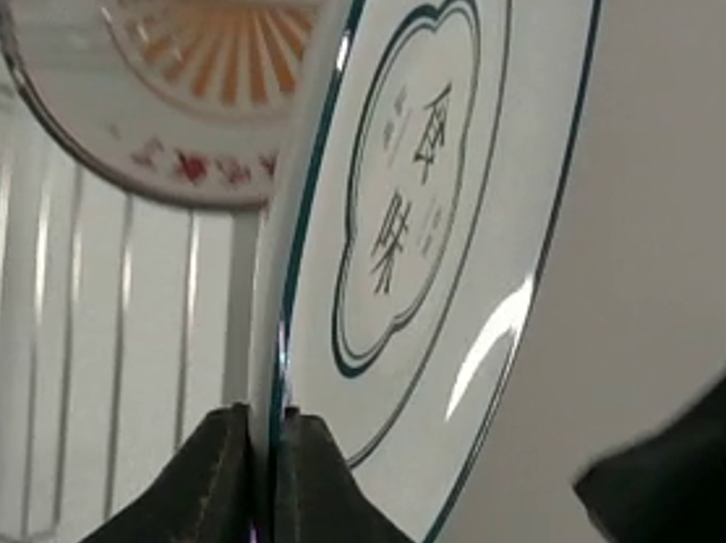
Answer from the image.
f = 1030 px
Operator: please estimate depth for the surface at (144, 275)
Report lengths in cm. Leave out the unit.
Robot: 57.5
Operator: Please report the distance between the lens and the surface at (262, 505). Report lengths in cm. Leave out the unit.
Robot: 12.8
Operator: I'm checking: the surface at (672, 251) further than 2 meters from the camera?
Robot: no
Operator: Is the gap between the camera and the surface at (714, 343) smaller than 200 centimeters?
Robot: yes
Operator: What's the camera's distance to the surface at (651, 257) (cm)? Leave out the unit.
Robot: 97.2
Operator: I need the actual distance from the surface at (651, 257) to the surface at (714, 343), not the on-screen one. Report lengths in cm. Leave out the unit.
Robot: 9.7
